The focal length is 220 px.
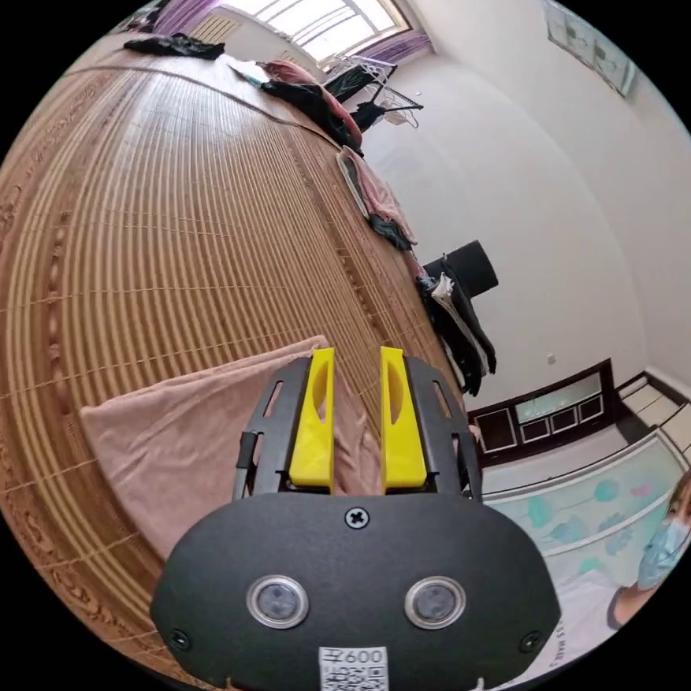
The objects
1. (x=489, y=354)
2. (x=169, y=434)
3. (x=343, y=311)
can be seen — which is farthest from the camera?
(x=489, y=354)

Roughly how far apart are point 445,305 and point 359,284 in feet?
1.68

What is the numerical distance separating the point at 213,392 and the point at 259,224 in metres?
0.32

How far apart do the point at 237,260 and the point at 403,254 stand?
0.93 meters

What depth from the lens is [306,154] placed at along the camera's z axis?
0.61 m

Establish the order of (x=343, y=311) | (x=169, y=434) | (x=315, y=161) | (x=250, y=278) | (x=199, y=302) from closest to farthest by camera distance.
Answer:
1. (x=169, y=434)
2. (x=199, y=302)
3. (x=250, y=278)
4. (x=343, y=311)
5. (x=315, y=161)

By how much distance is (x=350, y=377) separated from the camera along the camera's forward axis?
1.380ft

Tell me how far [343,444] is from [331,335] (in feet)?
0.66

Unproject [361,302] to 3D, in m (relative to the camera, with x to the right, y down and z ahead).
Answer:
(0.040, -0.112, 0.567)

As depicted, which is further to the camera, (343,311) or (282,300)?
(343,311)

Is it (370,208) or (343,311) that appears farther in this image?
(370,208)

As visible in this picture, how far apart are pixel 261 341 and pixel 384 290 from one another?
1.467 ft

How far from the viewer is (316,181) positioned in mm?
593

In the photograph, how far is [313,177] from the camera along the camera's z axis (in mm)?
591

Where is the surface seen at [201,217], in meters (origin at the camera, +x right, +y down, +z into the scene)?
(-0.228, -0.201, 0.275)

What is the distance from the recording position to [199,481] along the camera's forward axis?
0.539 feet

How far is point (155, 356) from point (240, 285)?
16.1cm

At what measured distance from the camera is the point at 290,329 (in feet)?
1.15

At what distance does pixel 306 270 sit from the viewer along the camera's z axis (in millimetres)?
439

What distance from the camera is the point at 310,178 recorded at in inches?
23.21

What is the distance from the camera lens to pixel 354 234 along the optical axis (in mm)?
640

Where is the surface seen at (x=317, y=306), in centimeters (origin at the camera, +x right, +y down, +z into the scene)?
(-5.4, -7.5, 42.7)

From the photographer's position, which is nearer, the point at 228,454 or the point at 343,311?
the point at 228,454
